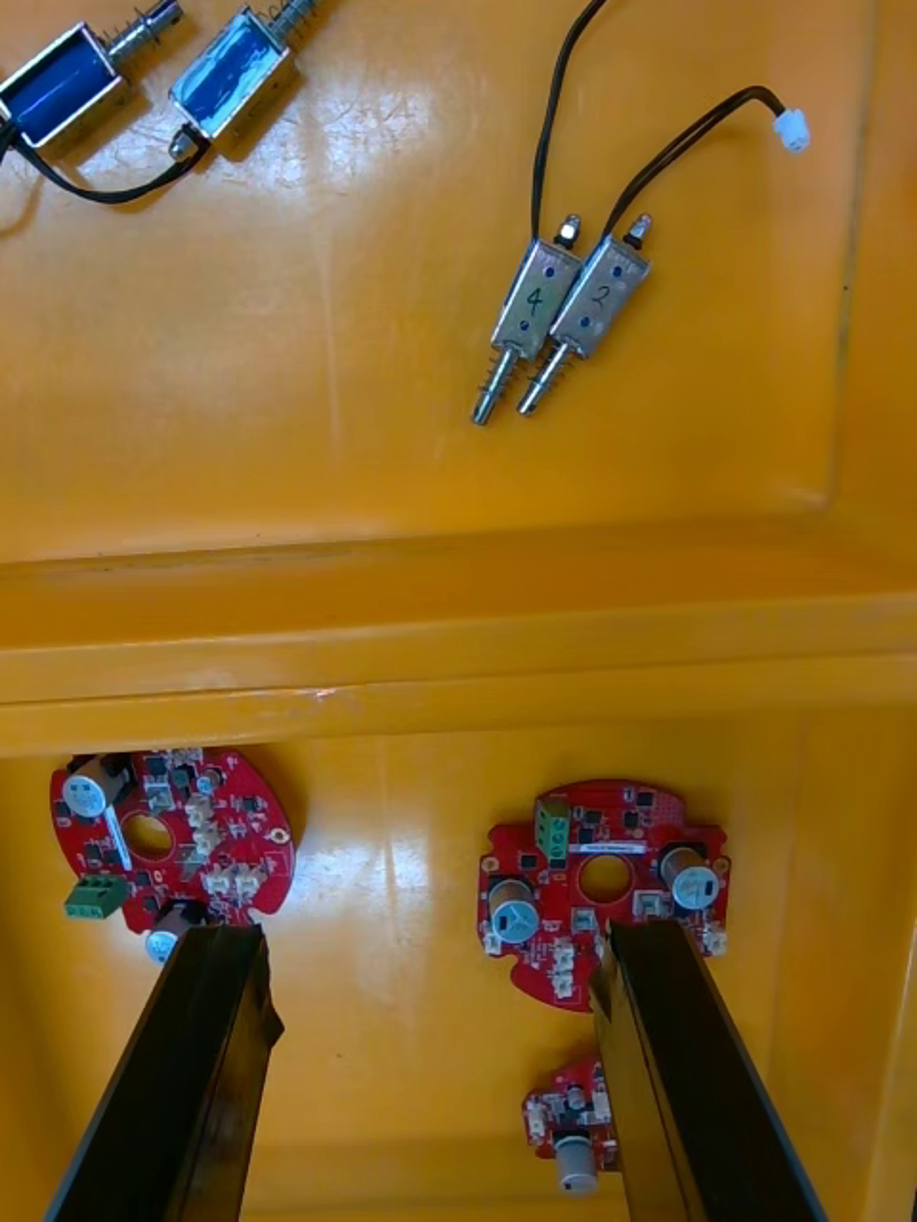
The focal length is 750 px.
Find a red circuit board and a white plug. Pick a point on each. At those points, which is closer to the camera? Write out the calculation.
Red circuit board: at (568, 944), depth ≈ 27.2 cm
White plug: at (793, 128), depth ≈ 16.4 cm
Comparison: 16.4 < 27.2
Closer to the camera: white plug
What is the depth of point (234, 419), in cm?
22.7
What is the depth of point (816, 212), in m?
0.21
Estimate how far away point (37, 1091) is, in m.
0.30
